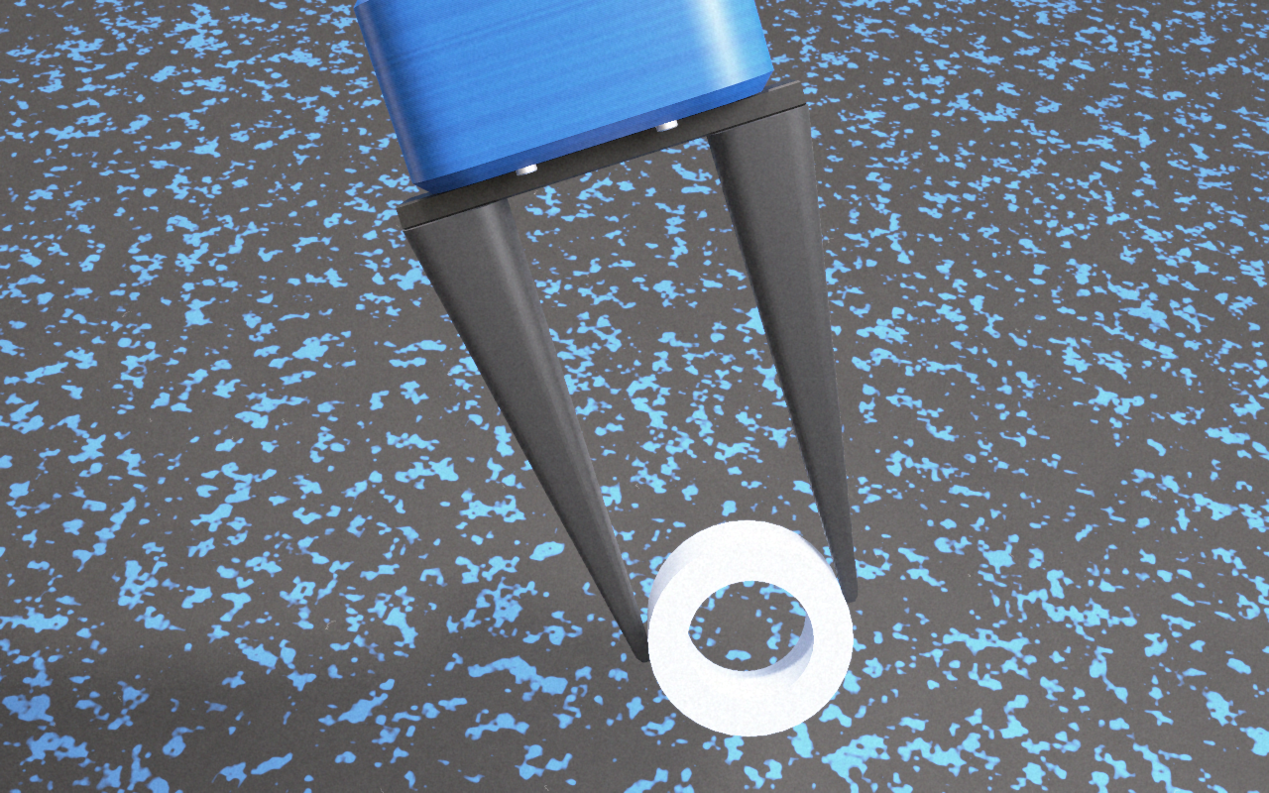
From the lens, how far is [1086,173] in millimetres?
1045

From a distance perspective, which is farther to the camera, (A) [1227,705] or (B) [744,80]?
(A) [1227,705]

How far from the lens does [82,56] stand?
1087 mm

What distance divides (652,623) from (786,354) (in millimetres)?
76

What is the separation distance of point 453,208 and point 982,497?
49.1 cm

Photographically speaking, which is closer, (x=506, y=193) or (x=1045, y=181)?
(x=506, y=193)

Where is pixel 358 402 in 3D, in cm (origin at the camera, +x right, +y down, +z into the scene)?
(-14.6, 0.3, 82.2)

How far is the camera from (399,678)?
26.85 inches

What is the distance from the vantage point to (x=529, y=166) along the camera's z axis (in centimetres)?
35.7

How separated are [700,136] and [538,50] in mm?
43

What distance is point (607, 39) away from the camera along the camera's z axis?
1.141 ft

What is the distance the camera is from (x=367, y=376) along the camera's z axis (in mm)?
839

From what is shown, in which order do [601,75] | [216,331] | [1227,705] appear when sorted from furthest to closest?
[216,331]
[1227,705]
[601,75]

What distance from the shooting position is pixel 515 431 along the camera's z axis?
38.0 centimetres

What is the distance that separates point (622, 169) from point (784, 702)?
0.662 meters

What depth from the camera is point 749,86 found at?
1.167ft

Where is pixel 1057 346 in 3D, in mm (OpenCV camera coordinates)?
(244, -29, 896)

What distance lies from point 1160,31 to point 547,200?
0.549m

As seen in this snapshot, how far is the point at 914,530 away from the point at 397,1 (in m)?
0.492

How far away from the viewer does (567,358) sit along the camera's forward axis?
861 millimetres

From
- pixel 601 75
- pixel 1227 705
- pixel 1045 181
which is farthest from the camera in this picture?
pixel 1045 181

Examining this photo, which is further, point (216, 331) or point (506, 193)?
point (216, 331)

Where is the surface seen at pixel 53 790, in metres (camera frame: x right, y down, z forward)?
(-0.235, 0.159, 0.628)
